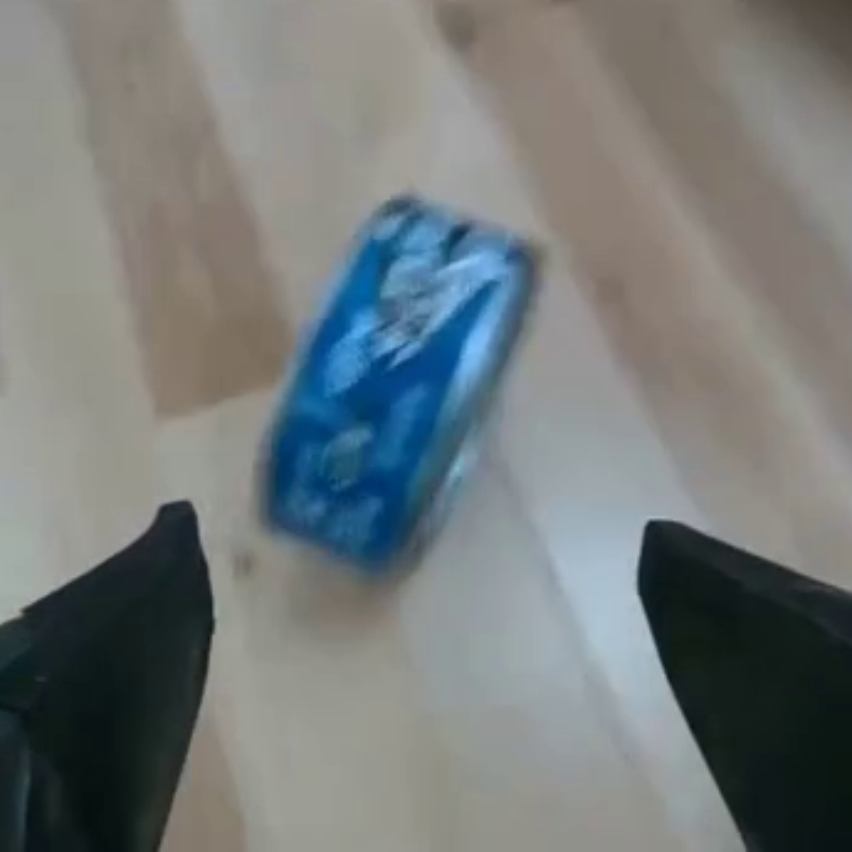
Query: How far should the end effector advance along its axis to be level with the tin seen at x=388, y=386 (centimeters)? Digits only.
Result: 6.0
